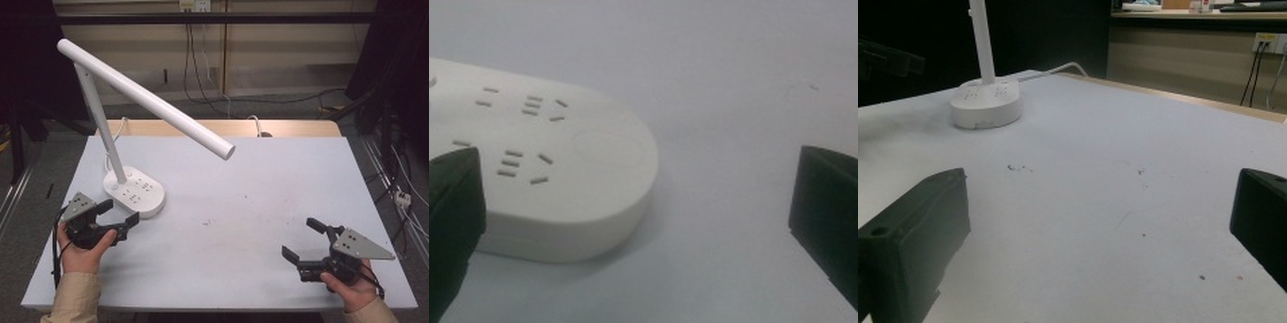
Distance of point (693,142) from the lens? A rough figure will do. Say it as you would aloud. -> two hundred fifty-seven millimetres
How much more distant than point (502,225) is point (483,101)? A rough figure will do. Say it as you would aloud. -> forty millimetres
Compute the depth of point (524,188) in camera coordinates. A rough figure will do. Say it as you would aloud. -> one hundred fifty-nine millimetres
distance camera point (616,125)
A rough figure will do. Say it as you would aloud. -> two hundred three millimetres
